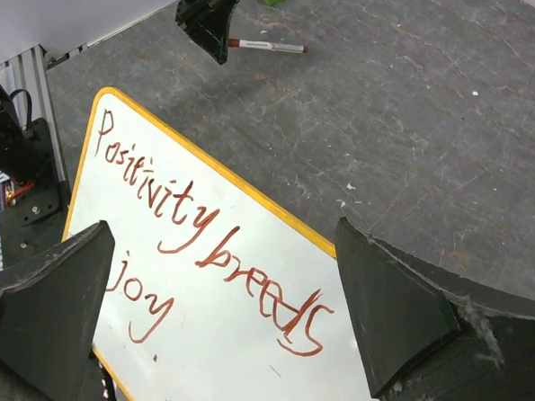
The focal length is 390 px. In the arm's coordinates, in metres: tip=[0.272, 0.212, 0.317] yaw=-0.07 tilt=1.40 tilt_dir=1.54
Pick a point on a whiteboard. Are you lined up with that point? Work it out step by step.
Whiteboard: pixel (226, 326)
Going straight down, the gripper lands at: (273, 309)
Gap right in the picture ≈ -0.042 m
Gap up in the picture ≈ -0.006 m
Picture right, in the arm's axes = (cos(yaw), sin(yaw)) = (cos(-0.07), sin(-0.07)) = (0.998, -0.070)
Picture up, in the arm's axes = (-sin(yaw), cos(yaw)) = (0.070, 0.998)
Move = gap right × picture right + gap up × picture up = -0.042 × (0.998, -0.070) + (-0.006) × (0.070, 0.998) = (-0.042, -0.003) m
New position = tip + move = (0.272, 0.212) + (-0.042, -0.003) = (0.230, 0.209) m
Distance to move = √((-0.042)² + (-0.003)²) = 0.042 m
Lined up (within 0.02 m)? 0.042 ≥ 0.02, so no
